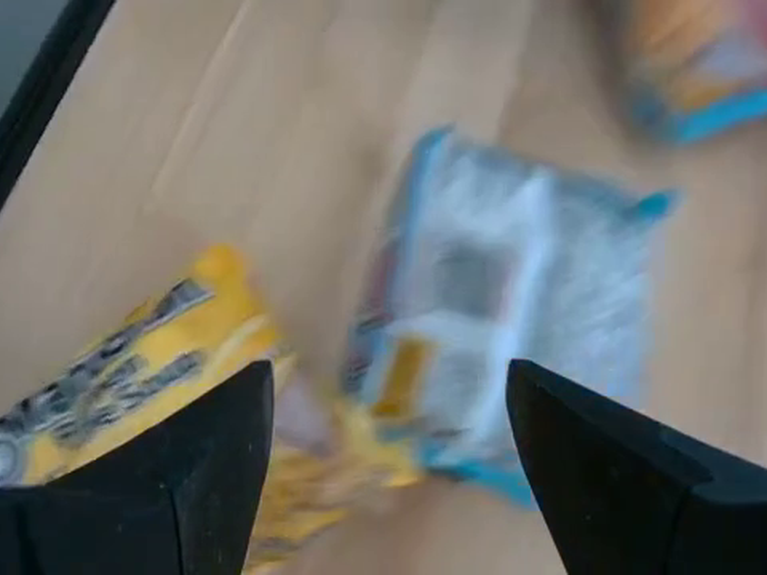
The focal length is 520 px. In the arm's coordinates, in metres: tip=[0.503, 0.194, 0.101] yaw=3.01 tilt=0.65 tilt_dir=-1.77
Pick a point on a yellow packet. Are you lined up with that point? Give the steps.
Yellow packet: pixel (114, 398)
Where the gripper would land if lowered vertically: (366, 407)
Error right in the picture ≈ -0.082 m
Error up in the picture ≈ 0.000 m
Picture right, in the arm's axes = (cos(yaw), sin(yaw)) = (cos(3.01), sin(3.01)) = (-0.991, 0.131)
Picture up, in the arm's axes = (-sin(yaw), cos(yaw)) = (-0.131, -0.991)
Move = error right * picture right + error up * picture up = -0.082 * (-0.991, 0.131) + 0.000 * (-0.131, -0.991) = (0.081, -0.011) m
Target = tip + move = (0.503, 0.194) + (0.081, -0.011) = (0.584, 0.183) m
Length of the move = sqrt(0.081^2 + (-0.011)^2) = 0.082 m
Lined up (within 0.02 m)? 0.082 >= 0.02, so no
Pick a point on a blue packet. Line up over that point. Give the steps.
Blue packet: pixel (504, 304)
Where the gripper would land if lowered vertically: (366, 407)
Error right in the picture ≈ 0.049 m
Error up in the picture ≈ 0.036 m
Picture right, in the arm's axes = (cos(yaw), sin(yaw)) = (cos(3.01), sin(3.01)) = (-0.991, 0.131)
Picture up, in the arm's axes = (-sin(yaw), cos(yaw)) = (-0.131, -0.991)
Move = error right * picture right + error up * picture up = 0.049 * (-0.991, 0.131) + 0.036 * (-0.131, -0.991) = (-0.053, -0.029) m
Target = tip + move = (0.503, 0.194) + (-0.053, -0.029) = (0.450, 0.165) m
Length of the move = sqrt((-0.053)^2 + (-0.029)^2) = 0.060 m
Lined up before moving (within 0.02 m)? 0.060 >= 0.02, so no
